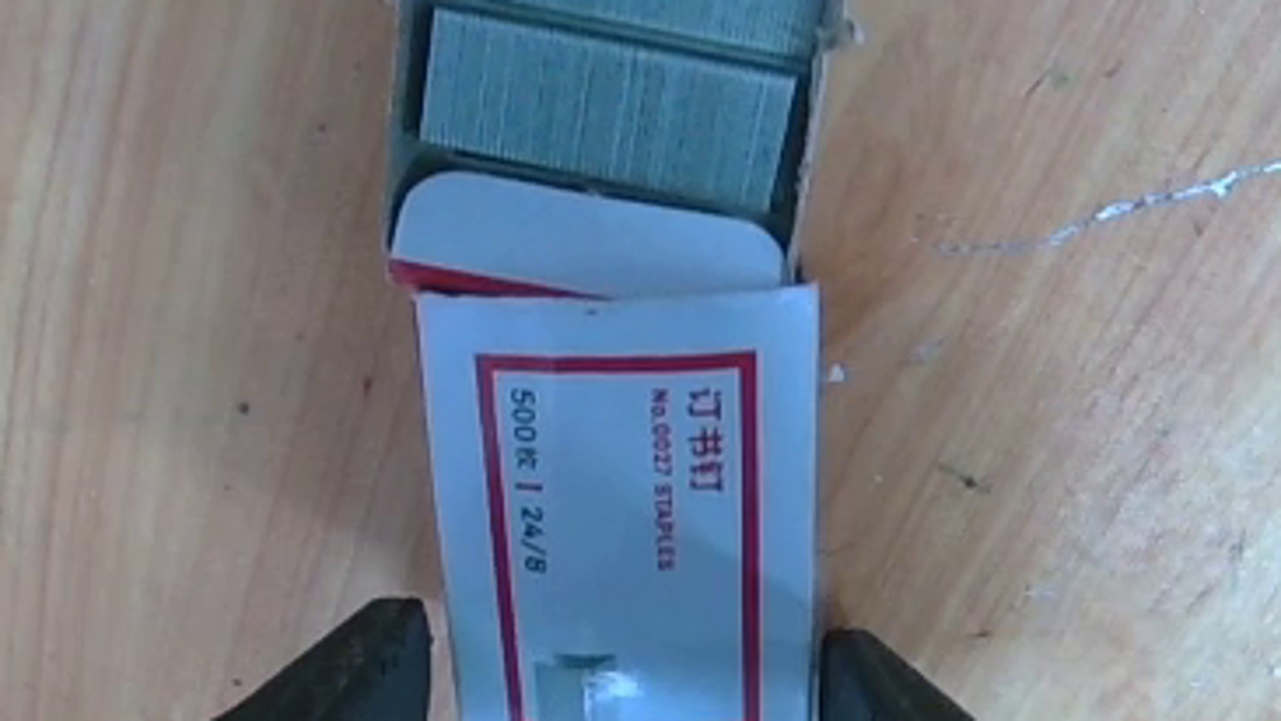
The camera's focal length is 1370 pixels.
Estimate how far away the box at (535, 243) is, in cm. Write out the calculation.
Real size ≈ 3.7 cm
Edge pixels: (391, 234), (792, 261)
Apparent size = sqrt((792 - 391)^2 + (261 - 234)^2) = 402 px
Distance from the camera = focal length * real size / apparent size = 1370 * 3.7 / 402 = 12.6 cm
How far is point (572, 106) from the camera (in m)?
0.123
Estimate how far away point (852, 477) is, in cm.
14.4
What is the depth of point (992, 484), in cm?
14.2
